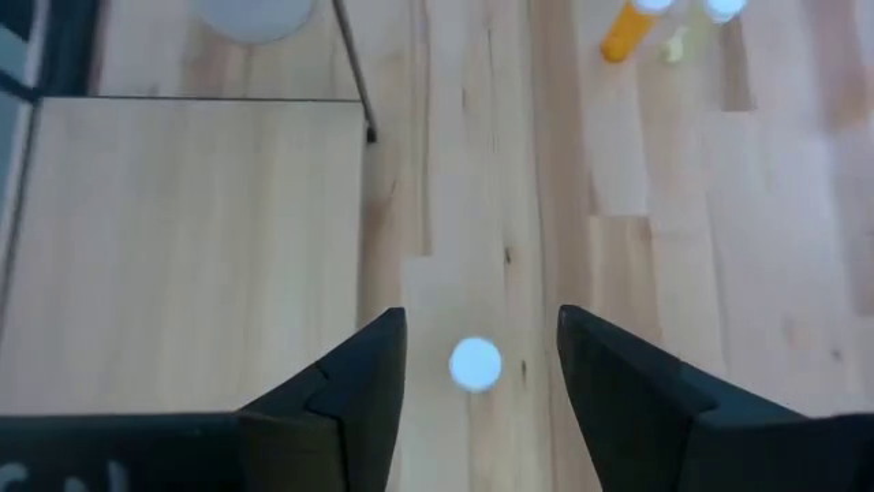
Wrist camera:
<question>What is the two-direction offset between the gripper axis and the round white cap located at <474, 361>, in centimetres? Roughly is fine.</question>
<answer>1 right / 8 down</answer>
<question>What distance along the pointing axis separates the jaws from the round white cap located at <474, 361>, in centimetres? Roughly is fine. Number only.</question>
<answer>10</answer>
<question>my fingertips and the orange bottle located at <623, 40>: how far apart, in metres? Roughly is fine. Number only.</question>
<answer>0.29</answer>
